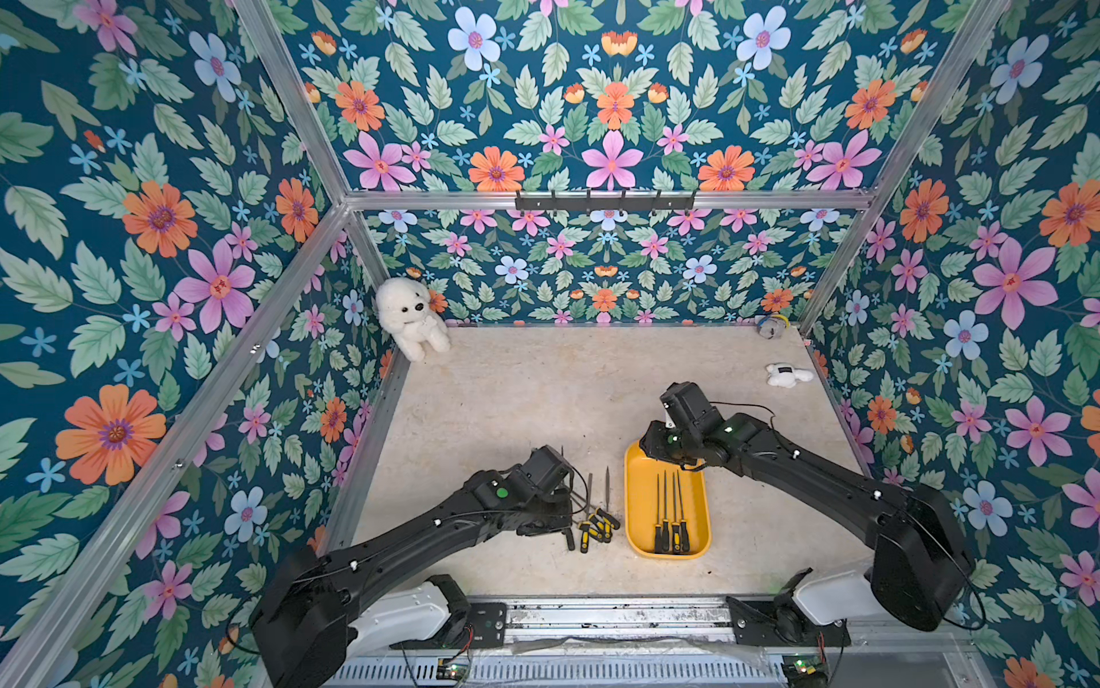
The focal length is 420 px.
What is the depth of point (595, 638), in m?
0.740
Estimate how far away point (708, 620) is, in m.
0.762
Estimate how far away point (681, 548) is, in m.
0.827
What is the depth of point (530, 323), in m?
1.266
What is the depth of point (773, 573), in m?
0.810
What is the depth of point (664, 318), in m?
1.253
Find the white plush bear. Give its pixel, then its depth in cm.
(414, 327), 108.8 cm
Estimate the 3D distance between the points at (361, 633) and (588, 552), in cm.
44.0
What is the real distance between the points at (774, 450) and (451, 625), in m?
0.548
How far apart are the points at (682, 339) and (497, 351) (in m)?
0.532
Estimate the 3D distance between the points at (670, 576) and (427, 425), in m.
0.648
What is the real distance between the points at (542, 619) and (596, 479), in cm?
28.8
